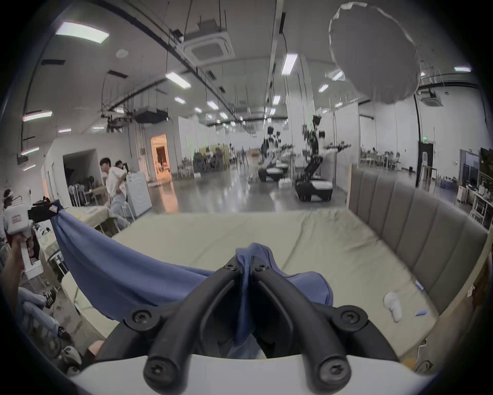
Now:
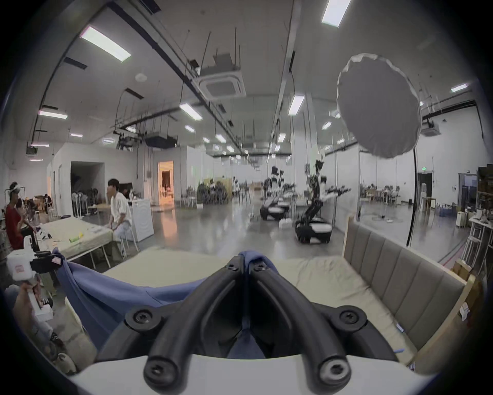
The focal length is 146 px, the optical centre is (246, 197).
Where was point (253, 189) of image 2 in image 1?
[250, 156]
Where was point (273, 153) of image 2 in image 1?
[269, 117]
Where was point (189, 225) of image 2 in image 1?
[188, 195]
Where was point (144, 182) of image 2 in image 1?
[139, 160]
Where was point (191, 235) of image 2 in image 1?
[189, 203]
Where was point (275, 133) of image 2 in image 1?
[269, 96]
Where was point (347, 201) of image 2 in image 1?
[347, 159]
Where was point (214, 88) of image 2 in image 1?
[200, 52]
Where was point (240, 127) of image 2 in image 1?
[233, 93]
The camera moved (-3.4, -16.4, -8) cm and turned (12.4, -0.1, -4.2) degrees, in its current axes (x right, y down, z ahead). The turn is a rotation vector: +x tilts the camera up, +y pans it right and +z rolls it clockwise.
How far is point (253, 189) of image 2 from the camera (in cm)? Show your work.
Same point in image 1: (250, 156)
Lens distortion: small
With the camera's turn undone = (250, 156) rotated by (-12.4, 0.1, 4.2) degrees = (252, 189)
Parallax in x = 252 - 253 = -1 px, too small to triangulate
Estimated depth ≈ 810.2 cm
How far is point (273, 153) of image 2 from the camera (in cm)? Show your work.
Same point in image 1: (269, 117)
Lens distortion: too large to triangulate
Estimated depth ≈ 793.6 cm
